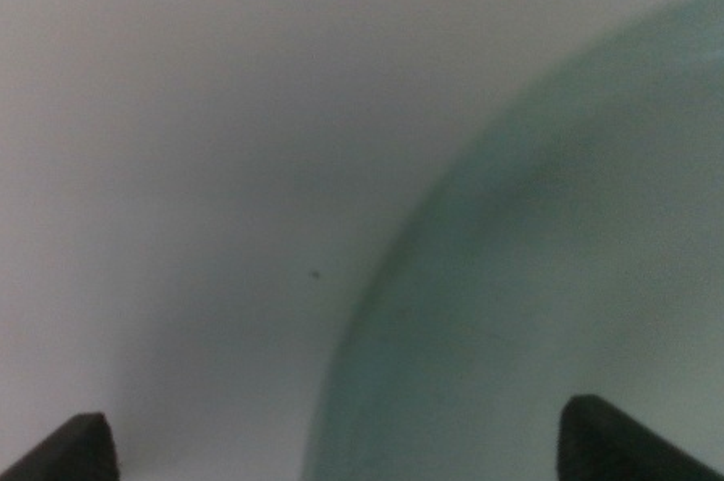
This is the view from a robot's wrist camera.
The mint green bowl at 613,262 lies at roughly 14 centimeters from the camera.
From the wrist cam's viewpoint, getting the tool on the mint green bowl at 613,262 means going up.
In the photo, the mint green bowl at 613,262 is found to the right of the gripper.
